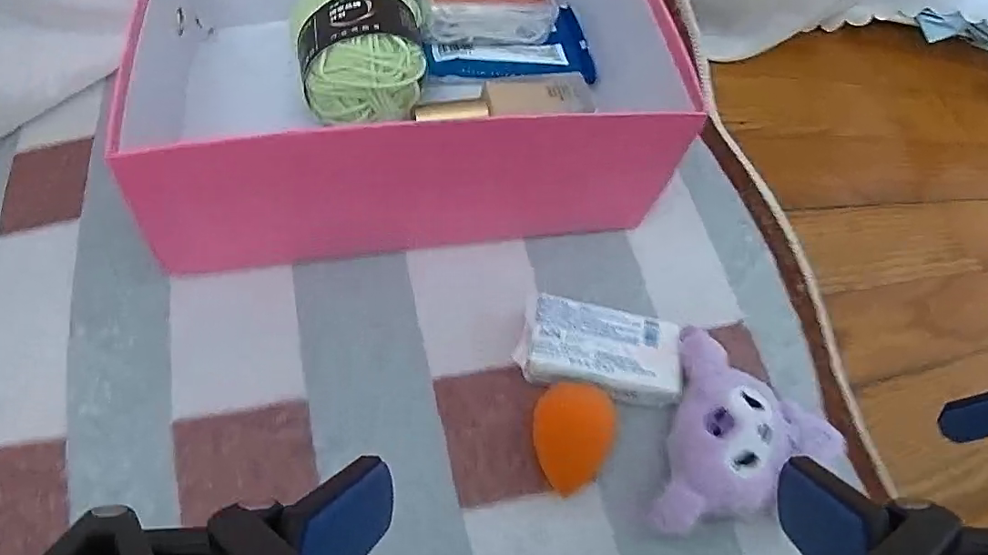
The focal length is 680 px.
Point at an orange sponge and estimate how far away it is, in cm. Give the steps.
Position in the image: (572, 437)
Edge pixels: (574, 382), (574, 494)
Size in the image = 494 - 382 = 112 px
True size ~ 5.3 cm
Distance from the camera = focal length * true size / size in the image = 680 * 5.3 / 112 = 32.2 cm
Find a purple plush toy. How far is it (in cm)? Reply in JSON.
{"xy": [731, 447], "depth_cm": 31.4}
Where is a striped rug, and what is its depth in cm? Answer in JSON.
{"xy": [116, 383], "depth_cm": 28.8}
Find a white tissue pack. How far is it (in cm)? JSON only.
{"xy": [604, 350], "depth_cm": 34.1}
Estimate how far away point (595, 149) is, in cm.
32.2
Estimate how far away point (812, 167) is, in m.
0.491
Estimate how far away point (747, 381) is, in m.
0.339
